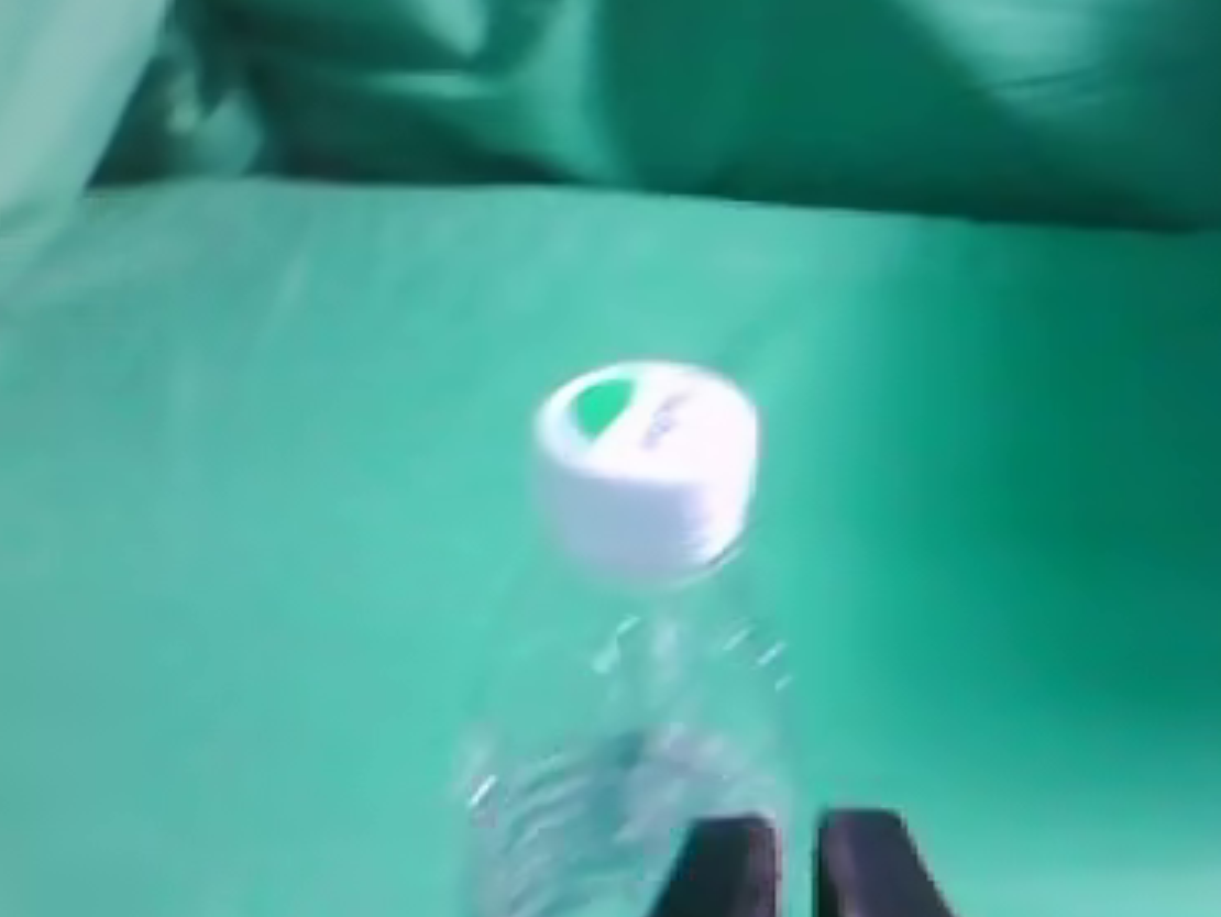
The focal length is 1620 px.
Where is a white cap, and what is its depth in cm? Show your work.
Pixel: (648, 446)
Edges: (646, 364), (646, 582)
Apparent size = 582 − 364 = 218 px
Physical size ≈ 3.0 cm
Depth = focal length × physical size ÷ apparent size = 1620 × 3.0 ÷ 218 = 22.3 cm
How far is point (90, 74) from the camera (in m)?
0.616
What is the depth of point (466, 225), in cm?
67.3
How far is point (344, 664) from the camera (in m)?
0.457
